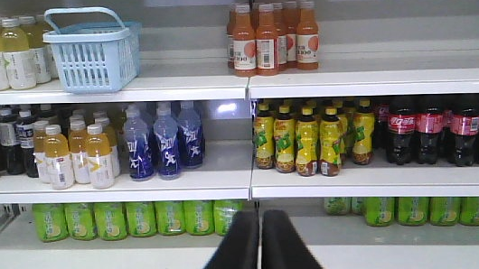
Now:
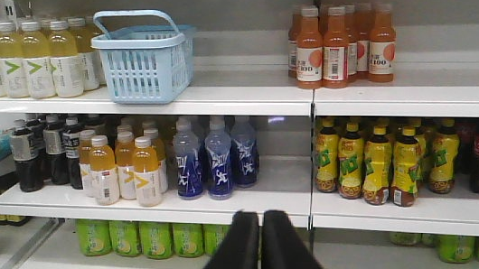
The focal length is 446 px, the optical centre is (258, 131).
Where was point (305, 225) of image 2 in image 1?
[246, 196]
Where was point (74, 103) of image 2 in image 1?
[28, 94]
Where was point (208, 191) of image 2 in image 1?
[158, 173]
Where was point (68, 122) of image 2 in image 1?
[21, 114]
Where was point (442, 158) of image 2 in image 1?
[361, 133]
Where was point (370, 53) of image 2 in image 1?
[298, 45]
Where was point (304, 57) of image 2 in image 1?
[239, 48]
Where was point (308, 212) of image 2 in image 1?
[248, 185]
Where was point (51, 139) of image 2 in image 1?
[6, 131]
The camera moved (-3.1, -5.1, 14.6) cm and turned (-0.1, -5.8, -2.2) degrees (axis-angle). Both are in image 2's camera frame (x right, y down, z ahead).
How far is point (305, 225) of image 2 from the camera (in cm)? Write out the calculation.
Match in image 1: (246, 196)
Lens distortion: small
With the camera's turn undone = (246, 196) rotated by (0.1, 5.8, 2.2) degrees = (289, 196)
Parallax in y = 196 - 225 = -29 px
Pixels from centre = 196 - 131 = 65 px
Depth = (focal length * move down - pixels from centre * move ahead) / parallax = (446 * (-5.1) - 65 * 14.6) / (-29) = (-2274.6 - 949) / (-29) = -3223.6 / (-29) = 111.2 cm
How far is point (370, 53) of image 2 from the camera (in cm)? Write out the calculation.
Match in image 1: (298, 45)
Lens distortion: small
With the camera's turn undone = (298, 45) rotated by (0.1, 5.8, 2.2) degrees = (347, 45)
Parallax in x = 347 - 370 = -23 px
Pixels from centre = 347 - 258 = 89 px
Depth = (focal length * move right - pixels from centre * move ahead) / parallax = (446 * (-3.1) - 89 * 14.6) / (-23) = (-1382.6 - 1299.4) / (-23) = -2682 / (-23) = 116.6 cm
